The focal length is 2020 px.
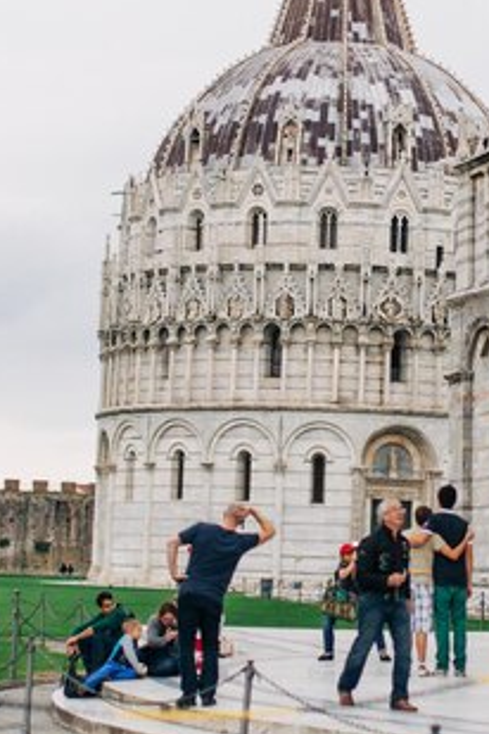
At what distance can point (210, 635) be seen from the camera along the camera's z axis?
1681 centimetres

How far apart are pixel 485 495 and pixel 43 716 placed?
44515 mm

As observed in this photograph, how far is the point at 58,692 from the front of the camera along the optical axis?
20.0 meters

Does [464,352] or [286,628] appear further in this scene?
[464,352]

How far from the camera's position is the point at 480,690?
61.5 ft

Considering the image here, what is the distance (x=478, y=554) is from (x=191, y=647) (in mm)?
47638

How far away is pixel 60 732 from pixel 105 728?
43.7 inches

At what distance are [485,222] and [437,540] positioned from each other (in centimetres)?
4676

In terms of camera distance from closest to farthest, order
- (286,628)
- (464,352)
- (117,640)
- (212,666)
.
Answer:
(212,666)
(117,640)
(286,628)
(464,352)

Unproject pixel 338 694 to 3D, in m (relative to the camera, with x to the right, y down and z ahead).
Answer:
(0.80, 2.78, 17.24)

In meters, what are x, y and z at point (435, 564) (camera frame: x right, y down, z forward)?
(1.83, 1.88, 19.36)

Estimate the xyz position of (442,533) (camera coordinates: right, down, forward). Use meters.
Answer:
(1.83, 1.53, 18.68)

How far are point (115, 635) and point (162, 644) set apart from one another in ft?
1.99

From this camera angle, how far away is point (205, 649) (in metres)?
17.0

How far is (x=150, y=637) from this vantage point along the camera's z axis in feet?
68.4

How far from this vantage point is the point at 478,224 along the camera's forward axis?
65.3 m

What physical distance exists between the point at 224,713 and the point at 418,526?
855cm

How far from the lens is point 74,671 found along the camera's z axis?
2009cm

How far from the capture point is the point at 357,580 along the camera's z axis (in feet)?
52.2

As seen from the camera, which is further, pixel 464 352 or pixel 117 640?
pixel 464 352

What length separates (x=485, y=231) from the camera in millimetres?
64661

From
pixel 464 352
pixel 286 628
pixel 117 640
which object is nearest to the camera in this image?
pixel 117 640

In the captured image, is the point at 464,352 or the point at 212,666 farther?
the point at 464,352
